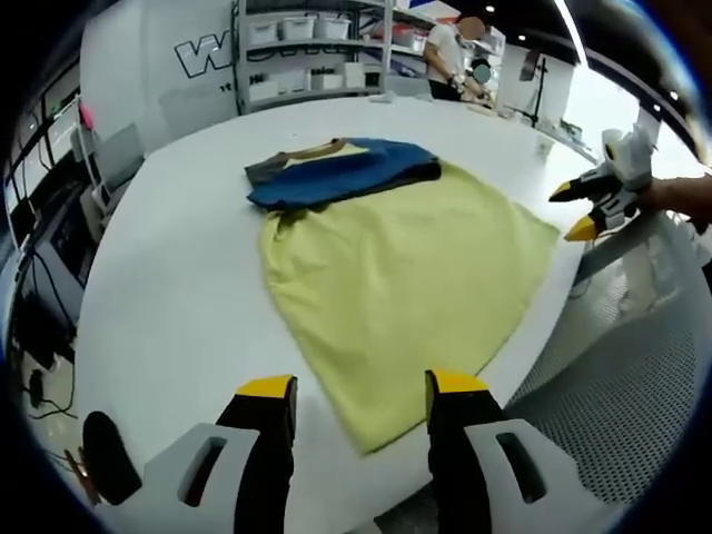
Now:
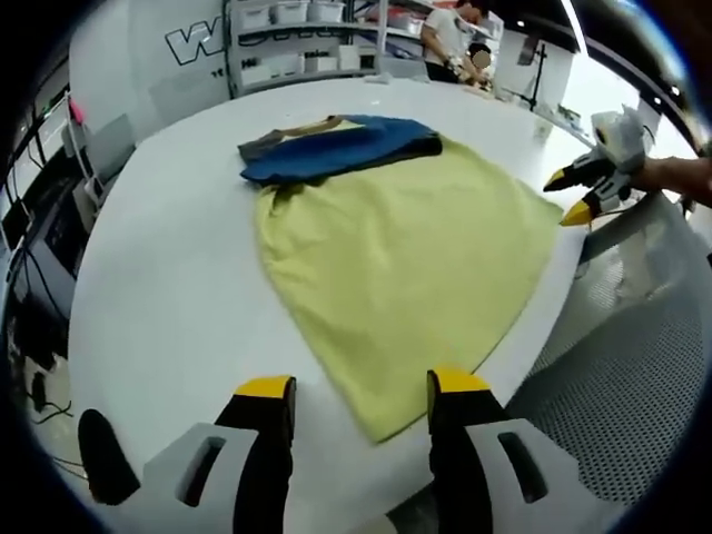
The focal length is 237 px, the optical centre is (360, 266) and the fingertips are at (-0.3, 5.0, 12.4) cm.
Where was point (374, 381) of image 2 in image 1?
[368, 396]
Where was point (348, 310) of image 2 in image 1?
[347, 332]
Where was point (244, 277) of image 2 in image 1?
[249, 297]
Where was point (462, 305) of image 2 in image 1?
[455, 327]
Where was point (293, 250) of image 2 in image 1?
[296, 274]
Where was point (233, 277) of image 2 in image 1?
[239, 297]
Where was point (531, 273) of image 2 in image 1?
[524, 296]
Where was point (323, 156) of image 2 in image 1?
[326, 181]
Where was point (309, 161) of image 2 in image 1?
[313, 187]
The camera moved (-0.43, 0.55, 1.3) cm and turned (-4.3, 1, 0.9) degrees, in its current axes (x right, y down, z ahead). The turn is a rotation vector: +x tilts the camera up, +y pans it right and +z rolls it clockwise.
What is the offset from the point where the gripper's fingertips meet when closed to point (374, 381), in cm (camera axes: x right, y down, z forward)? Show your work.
Same point in image 1: (368, 396)
Lens distortion: too large to triangulate
Depth by eye ≈ 12.7 cm
Right of the camera ≈ 0.8 cm
Down from the camera ≈ 6.7 cm
Offset = (right, down, depth) − fingertips = (0.8, 6.7, 12.7) − (-0.3, 5.0, 12.4) = (1.1, 1.7, 0.3) cm
Between the fingers? maybe
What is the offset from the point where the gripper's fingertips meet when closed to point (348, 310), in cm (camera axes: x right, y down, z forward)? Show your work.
Same point in image 1: (347, 332)
Lens distortion: small
With the camera's turn undone = (347, 332) rotated by (4.3, -1, -0.9) degrees = (344, 313)
Parallax in x = 344 − 348 = -4 px, too small to triangulate
Depth by eye ≈ 15.4 cm
Right of the camera = (x − centre x) × depth ÷ focal length = (348 − 360) × 15.4 ÷ 237 = -0.8 cm
Down from the camera = (y − centre y) × depth ÷ focal length = (310 − 266) × 15.4 ÷ 237 = 2.9 cm
Offset = (right, down, depth) − fingertips = (-0.8, 2.9, 15.4) − (-0.3, 5.0, 12.4) = (-0.5, -2.1, 3.0) cm
Between the fingers? no
